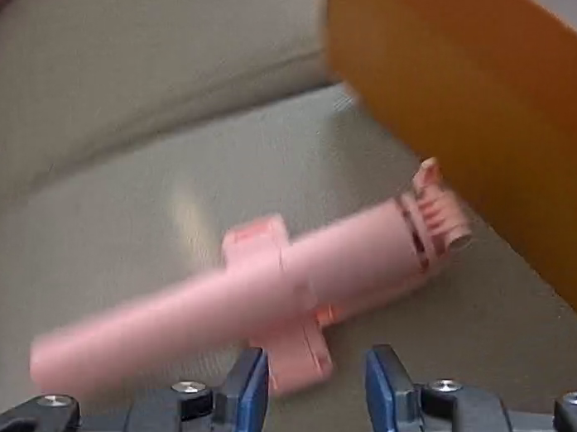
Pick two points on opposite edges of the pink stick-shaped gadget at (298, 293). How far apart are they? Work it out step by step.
Physical size ≈ 14.7 cm
Edges: (130, 388), (460, 202)
Size in pixels = √((460 − 130)² + (388 − 202)²) = 379 px
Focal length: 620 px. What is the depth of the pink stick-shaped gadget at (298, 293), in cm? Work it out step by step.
Depth = focal length × physical size / size in pixels = 620 × 14.7 / 379 = 24.0 cm
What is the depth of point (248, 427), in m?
0.10
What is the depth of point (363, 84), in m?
0.29
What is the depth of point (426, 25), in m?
0.23
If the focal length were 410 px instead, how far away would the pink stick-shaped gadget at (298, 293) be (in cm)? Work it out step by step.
Depth = focal length × physical size / size in pixels = 410 × 14.7 / 379 = 15.9 cm
